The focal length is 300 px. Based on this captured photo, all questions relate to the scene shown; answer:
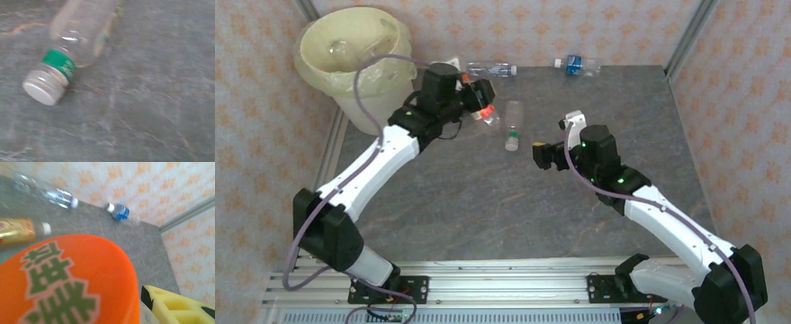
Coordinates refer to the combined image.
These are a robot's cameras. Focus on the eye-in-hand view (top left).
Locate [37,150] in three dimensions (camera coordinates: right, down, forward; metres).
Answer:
(-0.072, 0.071, 0.309)

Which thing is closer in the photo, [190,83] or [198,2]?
[190,83]

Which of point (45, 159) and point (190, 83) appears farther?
point (190, 83)

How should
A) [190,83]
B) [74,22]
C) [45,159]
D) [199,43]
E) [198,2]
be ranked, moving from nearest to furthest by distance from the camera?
[45,159] < [74,22] < [190,83] < [199,43] < [198,2]

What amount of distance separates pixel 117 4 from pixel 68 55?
0.087 metres

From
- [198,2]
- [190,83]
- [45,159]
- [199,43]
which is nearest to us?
[45,159]

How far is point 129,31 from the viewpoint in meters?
0.386

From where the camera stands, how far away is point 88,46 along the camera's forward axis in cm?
32.3

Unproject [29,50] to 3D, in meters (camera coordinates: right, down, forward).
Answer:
(-0.099, -0.039, 0.373)

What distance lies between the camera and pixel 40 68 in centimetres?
30.5

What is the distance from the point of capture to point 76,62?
1.089ft

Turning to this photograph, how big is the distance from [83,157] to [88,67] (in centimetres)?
10.5

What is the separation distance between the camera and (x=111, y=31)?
38.7 centimetres

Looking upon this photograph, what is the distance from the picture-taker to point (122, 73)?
1.162 ft

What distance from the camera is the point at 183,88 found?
1.131 ft

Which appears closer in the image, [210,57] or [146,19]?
[210,57]

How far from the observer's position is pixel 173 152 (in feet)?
1.015

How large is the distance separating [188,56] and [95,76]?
111 millimetres

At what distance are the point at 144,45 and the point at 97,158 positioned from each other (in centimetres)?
14.8

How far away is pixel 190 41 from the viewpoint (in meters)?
0.377

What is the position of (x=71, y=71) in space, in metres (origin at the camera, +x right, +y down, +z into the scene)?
(-0.038, -0.010, 0.320)

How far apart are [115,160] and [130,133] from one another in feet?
0.102
